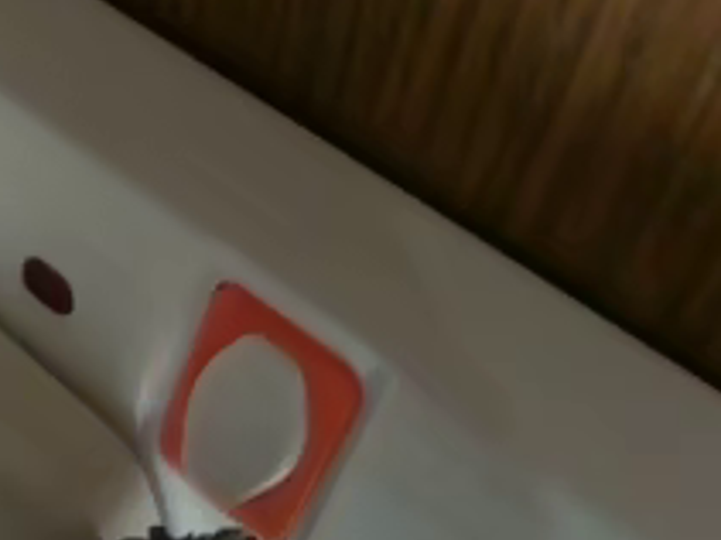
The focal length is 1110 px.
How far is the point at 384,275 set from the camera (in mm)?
94

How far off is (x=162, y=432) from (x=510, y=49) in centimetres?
4.7

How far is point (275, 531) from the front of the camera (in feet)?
0.33

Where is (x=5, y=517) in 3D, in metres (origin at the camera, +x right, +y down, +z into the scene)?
(-0.030, 0.021, 0.090)

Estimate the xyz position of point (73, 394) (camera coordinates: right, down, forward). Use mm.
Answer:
(-28, 12, 107)

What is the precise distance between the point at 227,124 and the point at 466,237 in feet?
0.08

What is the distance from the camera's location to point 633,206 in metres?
0.09

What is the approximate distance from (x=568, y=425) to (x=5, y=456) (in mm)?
46

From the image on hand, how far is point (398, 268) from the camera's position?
0.10 m

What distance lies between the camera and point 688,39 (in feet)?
0.26

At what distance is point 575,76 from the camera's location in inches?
3.38

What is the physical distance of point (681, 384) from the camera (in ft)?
0.30

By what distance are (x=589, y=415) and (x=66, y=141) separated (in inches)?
1.97

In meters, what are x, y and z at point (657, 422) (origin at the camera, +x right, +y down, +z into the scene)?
(0.022, 0.011, 0.090)

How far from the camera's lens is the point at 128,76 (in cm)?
10.3

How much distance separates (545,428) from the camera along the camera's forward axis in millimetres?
88

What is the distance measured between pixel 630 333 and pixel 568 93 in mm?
22

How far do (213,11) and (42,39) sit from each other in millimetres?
17
